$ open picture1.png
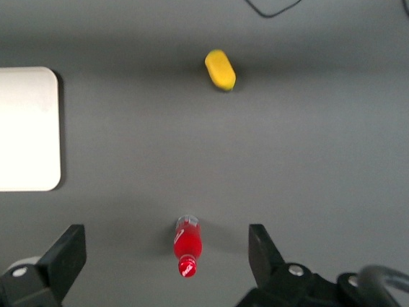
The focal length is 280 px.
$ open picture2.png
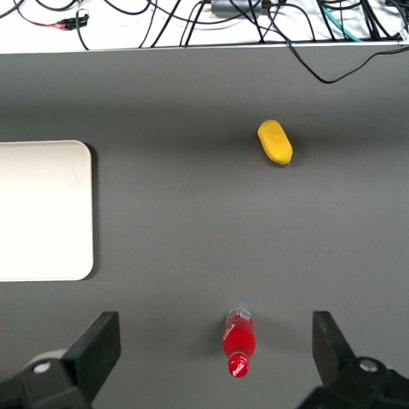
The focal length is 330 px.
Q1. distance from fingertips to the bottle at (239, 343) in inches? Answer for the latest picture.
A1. 14.2 inches

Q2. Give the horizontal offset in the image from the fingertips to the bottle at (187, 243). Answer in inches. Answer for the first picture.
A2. Right 0.7 inches

